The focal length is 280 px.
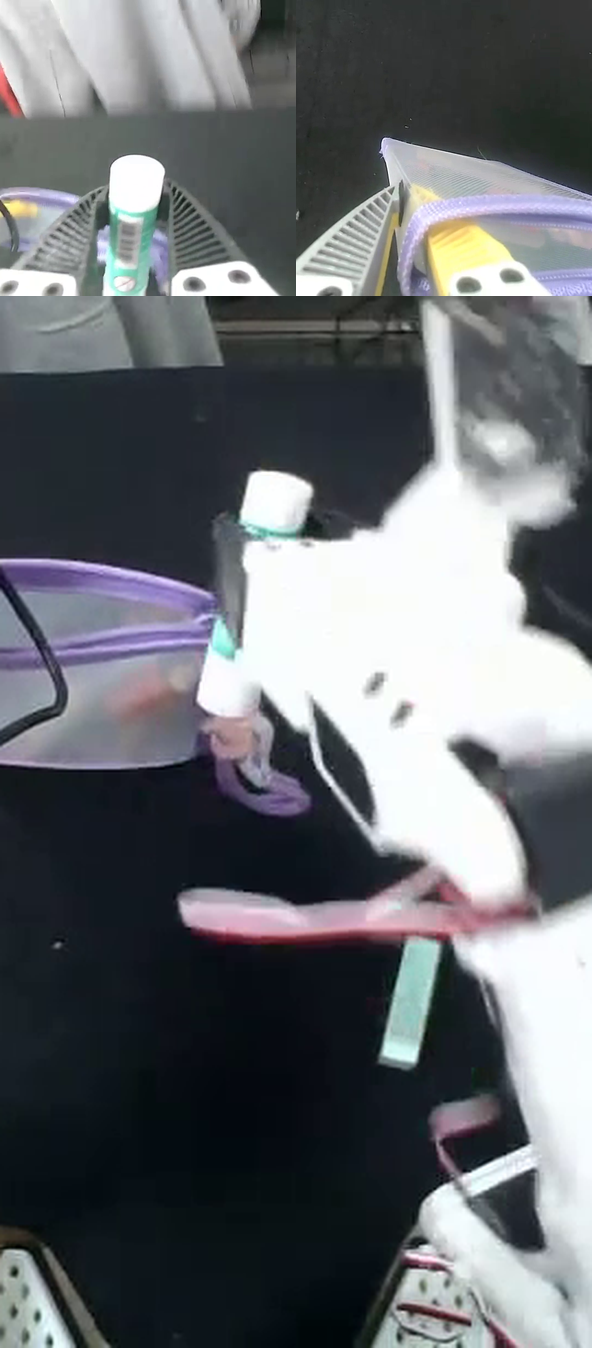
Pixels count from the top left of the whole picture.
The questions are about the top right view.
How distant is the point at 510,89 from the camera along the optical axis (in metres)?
0.32

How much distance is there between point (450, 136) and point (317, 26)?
180mm

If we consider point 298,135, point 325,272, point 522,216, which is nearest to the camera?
point 325,272

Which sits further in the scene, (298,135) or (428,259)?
(298,135)

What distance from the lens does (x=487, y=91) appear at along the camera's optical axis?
312mm

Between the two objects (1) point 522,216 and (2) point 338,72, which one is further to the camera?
(2) point 338,72

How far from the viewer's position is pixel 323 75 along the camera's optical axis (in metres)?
0.28

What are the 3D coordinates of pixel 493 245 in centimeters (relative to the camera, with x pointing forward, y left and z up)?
(9.0, -1.6, -3.1)

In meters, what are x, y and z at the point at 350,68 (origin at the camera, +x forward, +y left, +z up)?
(0.290, 0.098, 0.083)

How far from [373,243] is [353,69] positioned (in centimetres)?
23.8

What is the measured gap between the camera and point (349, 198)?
281 millimetres

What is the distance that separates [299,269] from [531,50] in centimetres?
31.9

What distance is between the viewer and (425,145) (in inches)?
11.66

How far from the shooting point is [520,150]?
12.30 inches

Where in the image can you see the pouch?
(491, 179)

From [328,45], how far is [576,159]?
0.29 metres

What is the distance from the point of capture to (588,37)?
13.21 inches

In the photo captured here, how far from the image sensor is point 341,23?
29.2 cm
